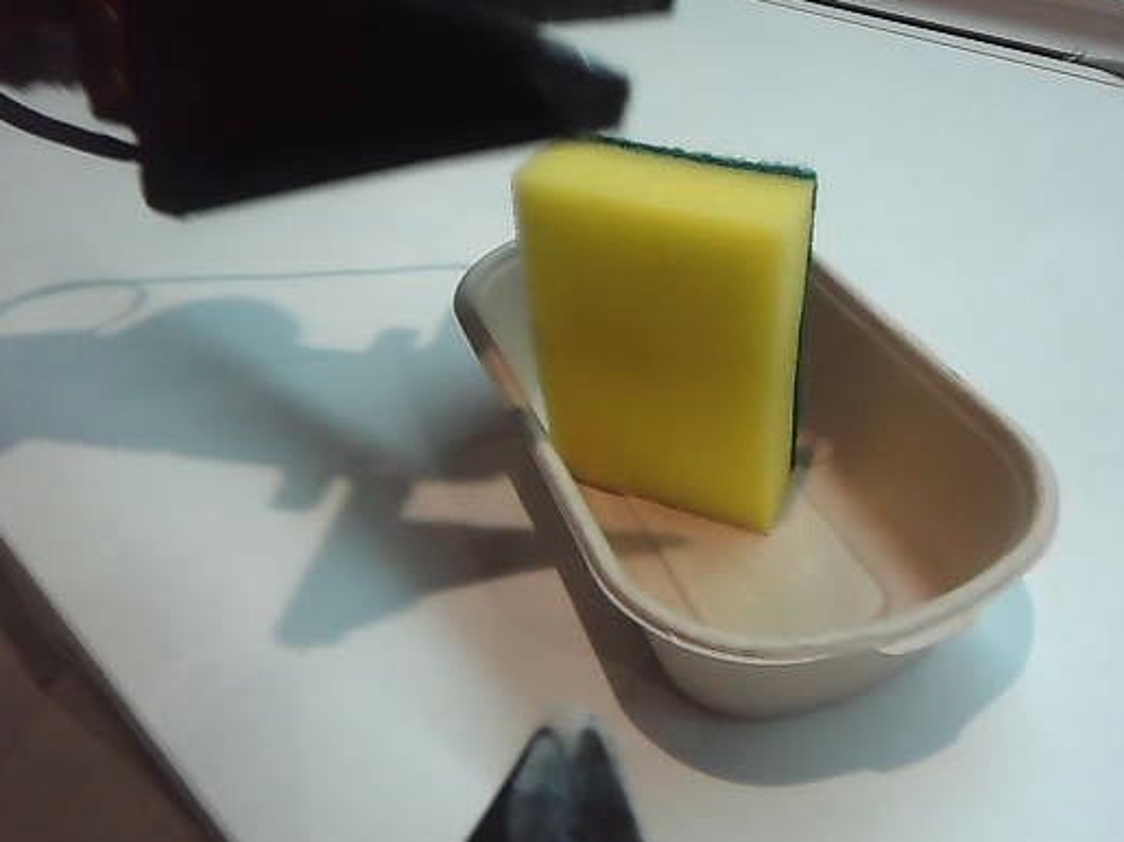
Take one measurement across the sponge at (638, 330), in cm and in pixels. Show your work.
Physical size ≈ 7.3 cm
Edge pixels: (530, 321), (800, 344)
Size in pixels = √((800 - 530)² + (344 - 321)²) = 271 px
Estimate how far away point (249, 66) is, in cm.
17.9
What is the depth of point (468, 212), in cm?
45.0
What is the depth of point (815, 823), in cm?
21.8
